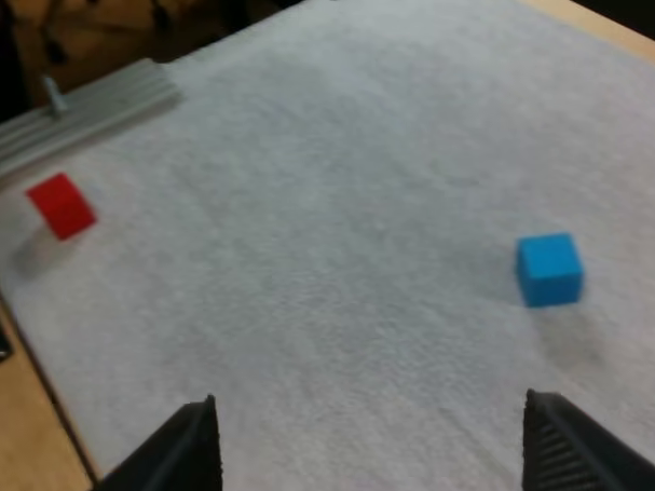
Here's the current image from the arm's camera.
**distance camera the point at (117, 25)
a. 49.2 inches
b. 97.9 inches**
b

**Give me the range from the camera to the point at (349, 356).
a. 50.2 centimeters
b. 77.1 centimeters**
a

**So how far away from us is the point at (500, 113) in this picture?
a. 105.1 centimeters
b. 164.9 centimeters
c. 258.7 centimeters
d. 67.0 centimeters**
d

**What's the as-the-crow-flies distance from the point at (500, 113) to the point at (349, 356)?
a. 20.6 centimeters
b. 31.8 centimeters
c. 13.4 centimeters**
b

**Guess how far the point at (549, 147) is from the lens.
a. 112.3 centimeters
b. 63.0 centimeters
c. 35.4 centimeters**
b

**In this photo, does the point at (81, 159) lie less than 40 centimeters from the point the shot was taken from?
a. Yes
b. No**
b

